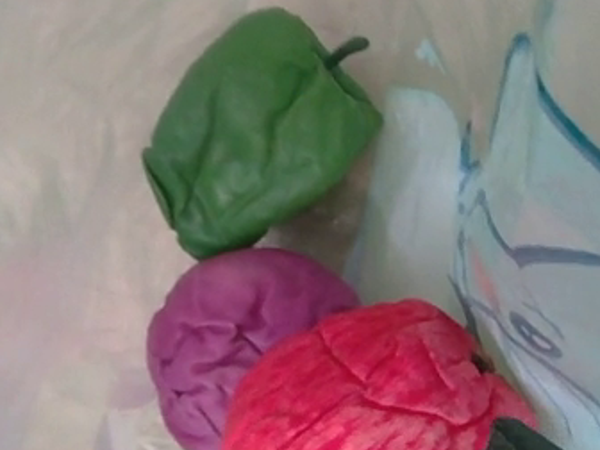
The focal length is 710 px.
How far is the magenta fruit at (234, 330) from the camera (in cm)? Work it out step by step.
Real size ~ 6.8 cm
Edges: (162, 415), (300, 254)
Apparent size = sqrt((300 - 162)**2 + (415 - 254)**2) = 212 px
Distance = focal length * real size / apparent size = 710 * 6.8 / 212 = 22.8 cm
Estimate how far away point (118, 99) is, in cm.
33.0
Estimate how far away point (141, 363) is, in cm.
31.0
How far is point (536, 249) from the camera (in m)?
0.231
